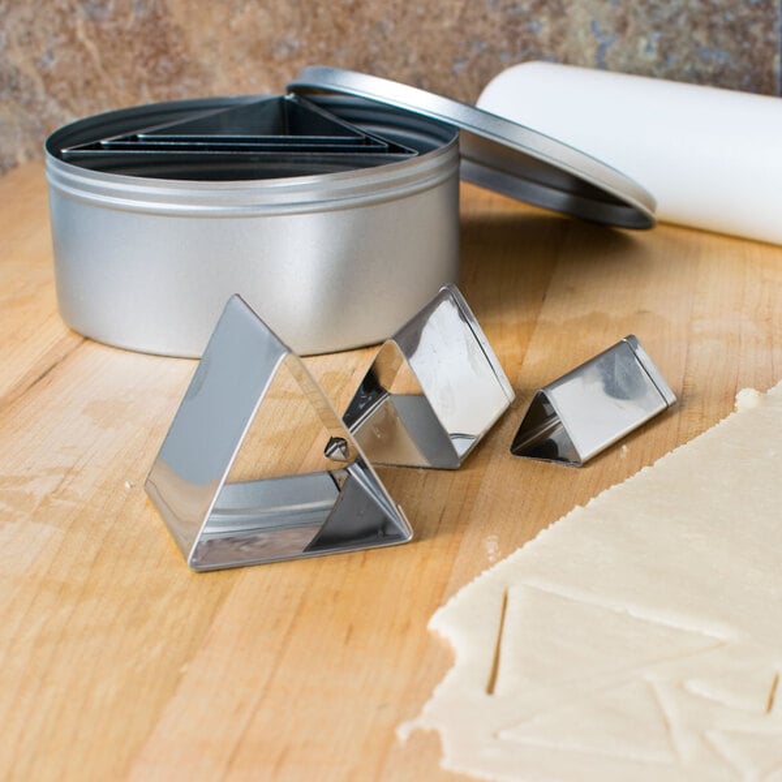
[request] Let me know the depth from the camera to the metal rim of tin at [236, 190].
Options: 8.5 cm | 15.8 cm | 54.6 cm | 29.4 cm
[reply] 54.6 cm
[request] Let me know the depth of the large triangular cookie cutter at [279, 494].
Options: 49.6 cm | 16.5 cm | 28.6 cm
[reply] 49.6 cm
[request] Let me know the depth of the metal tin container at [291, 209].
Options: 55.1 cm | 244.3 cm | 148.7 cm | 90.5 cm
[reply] 55.1 cm
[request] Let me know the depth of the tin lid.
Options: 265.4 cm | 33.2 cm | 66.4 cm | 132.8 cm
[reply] 66.4 cm
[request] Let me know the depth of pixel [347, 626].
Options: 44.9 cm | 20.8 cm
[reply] 44.9 cm
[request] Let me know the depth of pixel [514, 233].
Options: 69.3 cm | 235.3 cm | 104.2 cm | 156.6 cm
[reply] 69.3 cm
